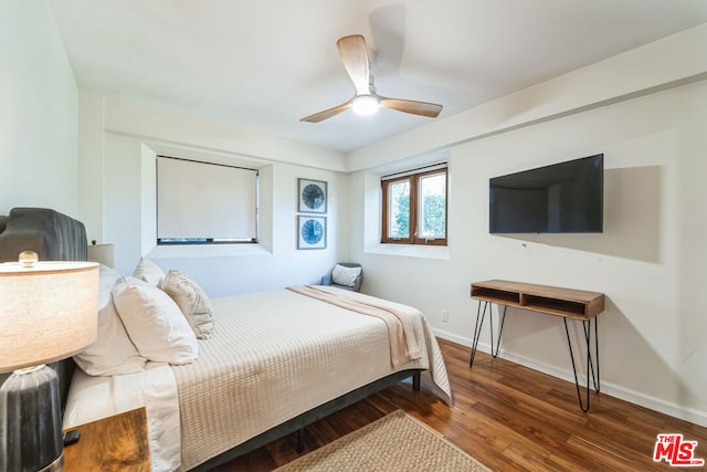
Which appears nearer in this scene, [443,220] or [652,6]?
[652,6]

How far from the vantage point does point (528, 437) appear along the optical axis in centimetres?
174

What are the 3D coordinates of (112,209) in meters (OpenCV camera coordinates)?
(-2.36, -0.26, 2.84)

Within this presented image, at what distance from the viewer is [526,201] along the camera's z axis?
8.20 ft

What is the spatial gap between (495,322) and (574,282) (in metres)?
0.80

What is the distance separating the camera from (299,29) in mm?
1789

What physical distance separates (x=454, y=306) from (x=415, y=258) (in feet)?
2.46

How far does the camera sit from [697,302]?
1852mm

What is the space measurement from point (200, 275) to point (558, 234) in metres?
3.65

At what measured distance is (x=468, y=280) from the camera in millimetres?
3078

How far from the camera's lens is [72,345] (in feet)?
2.28

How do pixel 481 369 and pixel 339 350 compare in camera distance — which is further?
pixel 481 369

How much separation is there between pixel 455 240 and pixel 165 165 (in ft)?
11.2

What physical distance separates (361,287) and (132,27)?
3.67 metres

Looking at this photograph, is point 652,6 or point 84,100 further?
point 84,100

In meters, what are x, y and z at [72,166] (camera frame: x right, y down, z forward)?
(-2.31, -0.57, 2.39)

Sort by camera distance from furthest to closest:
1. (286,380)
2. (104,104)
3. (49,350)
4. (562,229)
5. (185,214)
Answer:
(185,214)
(104,104)
(562,229)
(286,380)
(49,350)

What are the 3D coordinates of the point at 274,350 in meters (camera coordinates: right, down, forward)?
(-0.42, 0.61, 1.53)

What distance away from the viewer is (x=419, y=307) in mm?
3629

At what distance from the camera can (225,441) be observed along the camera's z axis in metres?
1.30

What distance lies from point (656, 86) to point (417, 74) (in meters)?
1.55

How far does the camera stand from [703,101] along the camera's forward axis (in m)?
1.83

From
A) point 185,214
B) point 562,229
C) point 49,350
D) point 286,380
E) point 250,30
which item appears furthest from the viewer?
point 185,214
